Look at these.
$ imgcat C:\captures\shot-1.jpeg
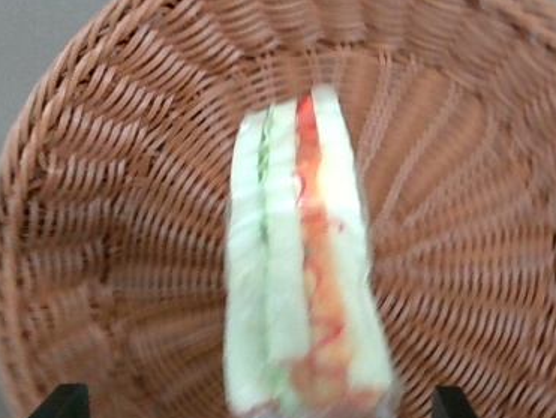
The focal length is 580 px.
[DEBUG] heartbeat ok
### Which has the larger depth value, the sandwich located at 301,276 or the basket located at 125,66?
basket

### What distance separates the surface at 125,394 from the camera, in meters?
0.288

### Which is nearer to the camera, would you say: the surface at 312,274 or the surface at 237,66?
surface at 312,274

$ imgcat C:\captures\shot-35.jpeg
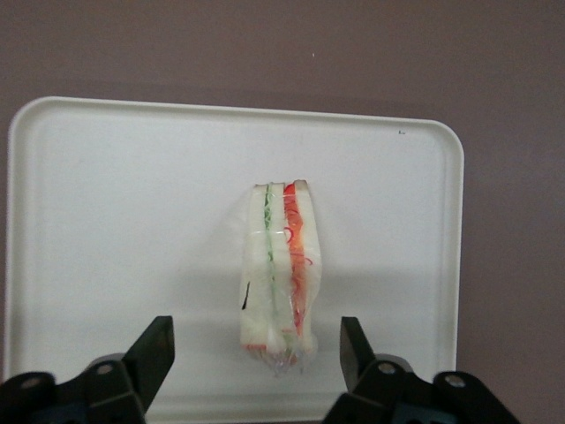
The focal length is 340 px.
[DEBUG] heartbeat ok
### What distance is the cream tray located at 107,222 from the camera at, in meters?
0.282

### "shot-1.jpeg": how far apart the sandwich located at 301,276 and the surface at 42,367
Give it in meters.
0.144

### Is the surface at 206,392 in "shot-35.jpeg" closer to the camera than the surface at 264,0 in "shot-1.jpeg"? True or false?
False

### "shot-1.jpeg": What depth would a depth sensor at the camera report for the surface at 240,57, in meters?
0.277

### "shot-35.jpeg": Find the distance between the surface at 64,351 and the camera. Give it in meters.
0.279

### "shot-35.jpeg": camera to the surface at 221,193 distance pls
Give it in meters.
0.292

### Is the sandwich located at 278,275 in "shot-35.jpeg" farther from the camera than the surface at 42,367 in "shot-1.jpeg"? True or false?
False

